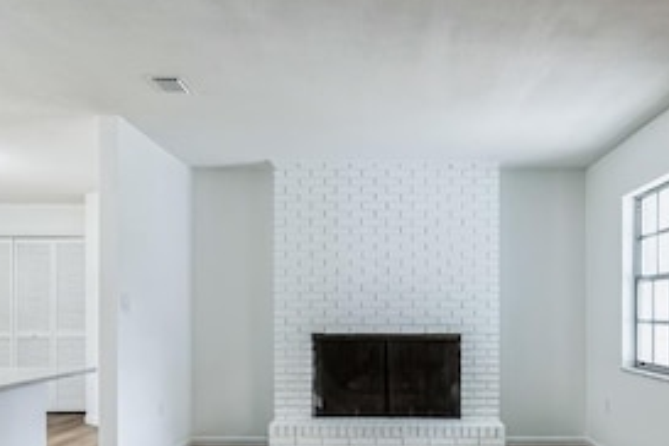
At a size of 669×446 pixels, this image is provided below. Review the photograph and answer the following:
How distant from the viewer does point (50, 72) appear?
409 centimetres

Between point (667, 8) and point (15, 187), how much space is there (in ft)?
21.9

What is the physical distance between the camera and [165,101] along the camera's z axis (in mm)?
4565

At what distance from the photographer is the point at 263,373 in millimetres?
6418

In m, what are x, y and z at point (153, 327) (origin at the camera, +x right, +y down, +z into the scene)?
(-1.32, 0.79, 5.47)

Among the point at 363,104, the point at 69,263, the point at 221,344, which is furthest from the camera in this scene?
the point at 69,263

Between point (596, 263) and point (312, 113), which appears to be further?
point (596, 263)

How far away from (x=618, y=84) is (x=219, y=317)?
3.94 meters

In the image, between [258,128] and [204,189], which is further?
[204,189]

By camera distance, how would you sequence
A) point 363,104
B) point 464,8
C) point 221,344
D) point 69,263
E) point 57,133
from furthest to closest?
point 69,263, point 221,344, point 57,133, point 363,104, point 464,8

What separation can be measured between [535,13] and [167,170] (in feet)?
11.9

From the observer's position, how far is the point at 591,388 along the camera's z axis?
19.7 ft

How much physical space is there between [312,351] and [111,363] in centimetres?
184

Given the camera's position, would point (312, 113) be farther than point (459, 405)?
No

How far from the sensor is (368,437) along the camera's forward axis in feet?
18.7

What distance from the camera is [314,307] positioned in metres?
6.15

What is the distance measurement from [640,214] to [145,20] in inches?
146

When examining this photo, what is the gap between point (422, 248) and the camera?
20.1 ft

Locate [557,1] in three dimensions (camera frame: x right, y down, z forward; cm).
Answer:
(89, -86, 298)

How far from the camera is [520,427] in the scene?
244 inches

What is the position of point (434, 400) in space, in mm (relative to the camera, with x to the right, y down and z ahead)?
(825, 1457, 5770)

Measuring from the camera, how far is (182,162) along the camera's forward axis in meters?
6.36

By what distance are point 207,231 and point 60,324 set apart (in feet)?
10.0
